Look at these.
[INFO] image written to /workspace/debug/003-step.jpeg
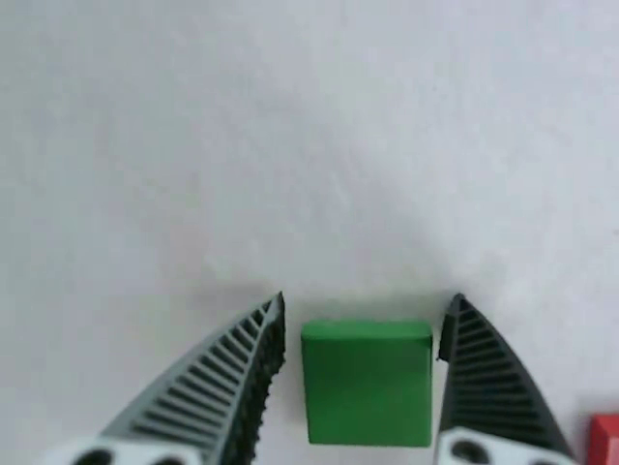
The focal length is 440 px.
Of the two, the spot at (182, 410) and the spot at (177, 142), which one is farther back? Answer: the spot at (177, 142)
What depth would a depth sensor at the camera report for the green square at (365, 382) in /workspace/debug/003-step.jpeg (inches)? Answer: 4.7 inches
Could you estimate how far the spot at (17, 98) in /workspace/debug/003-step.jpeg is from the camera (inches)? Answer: 4.6 inches
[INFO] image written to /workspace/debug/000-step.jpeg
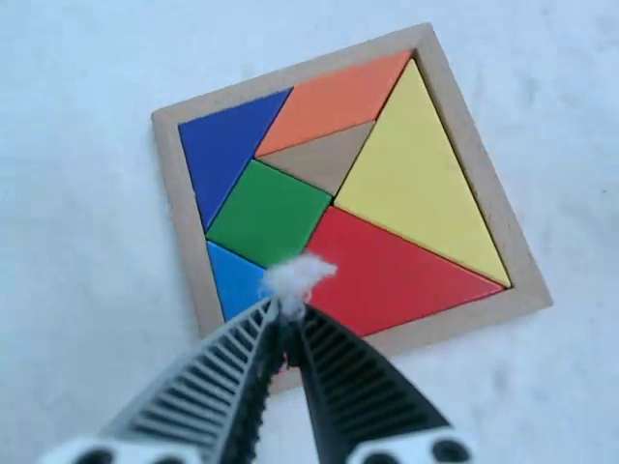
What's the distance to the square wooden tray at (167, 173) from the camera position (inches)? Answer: 7.0 inches
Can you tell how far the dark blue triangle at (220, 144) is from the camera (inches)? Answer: 6.9 inches
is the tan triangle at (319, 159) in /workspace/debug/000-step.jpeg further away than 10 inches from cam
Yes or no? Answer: no
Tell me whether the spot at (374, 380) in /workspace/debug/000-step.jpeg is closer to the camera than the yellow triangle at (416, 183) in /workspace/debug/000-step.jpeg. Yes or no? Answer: yes
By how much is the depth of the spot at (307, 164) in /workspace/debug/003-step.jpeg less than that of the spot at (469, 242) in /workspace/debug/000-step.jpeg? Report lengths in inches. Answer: 1.7 inches
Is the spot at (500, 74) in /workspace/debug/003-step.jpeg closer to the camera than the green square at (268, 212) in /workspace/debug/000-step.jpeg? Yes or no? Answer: yes
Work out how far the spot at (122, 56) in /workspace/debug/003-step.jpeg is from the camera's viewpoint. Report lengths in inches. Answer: 4.4 inches
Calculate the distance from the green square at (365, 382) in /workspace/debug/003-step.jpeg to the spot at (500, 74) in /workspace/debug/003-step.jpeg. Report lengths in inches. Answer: 3.3 inches
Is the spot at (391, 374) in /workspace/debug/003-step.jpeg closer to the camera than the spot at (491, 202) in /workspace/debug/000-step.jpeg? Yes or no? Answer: yes
